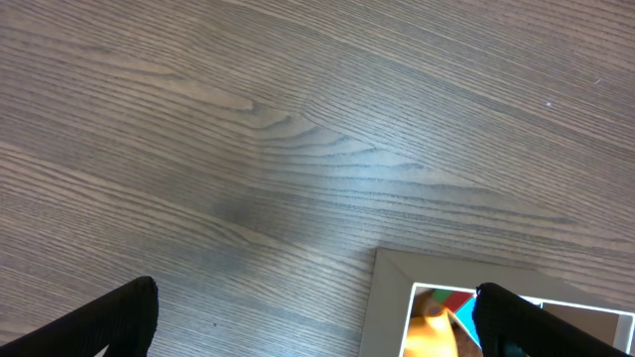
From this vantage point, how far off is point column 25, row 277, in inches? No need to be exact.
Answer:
approx. 12 inches
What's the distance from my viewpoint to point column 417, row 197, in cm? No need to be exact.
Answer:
approx. 34 centimetres
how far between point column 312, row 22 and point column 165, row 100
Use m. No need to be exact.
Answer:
approx. 0.17 metres
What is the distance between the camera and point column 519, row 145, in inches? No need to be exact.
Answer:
approx. 14 inches
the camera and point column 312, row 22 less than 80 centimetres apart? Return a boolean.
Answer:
true
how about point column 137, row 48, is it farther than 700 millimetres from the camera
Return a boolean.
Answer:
false
